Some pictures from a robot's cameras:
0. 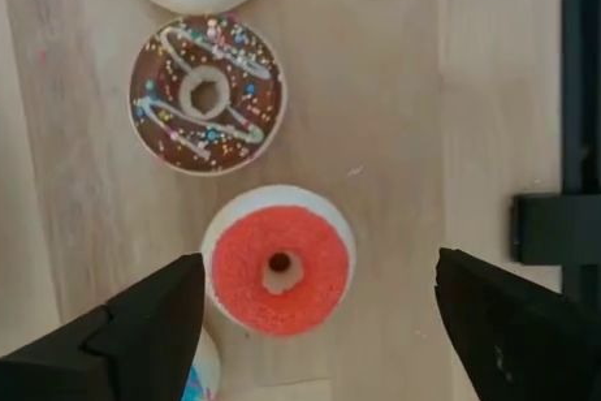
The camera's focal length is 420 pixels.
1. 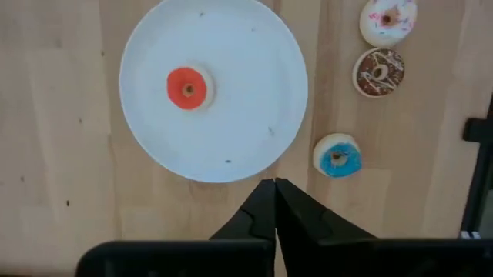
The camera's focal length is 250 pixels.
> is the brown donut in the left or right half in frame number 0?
left
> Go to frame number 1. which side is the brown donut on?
right
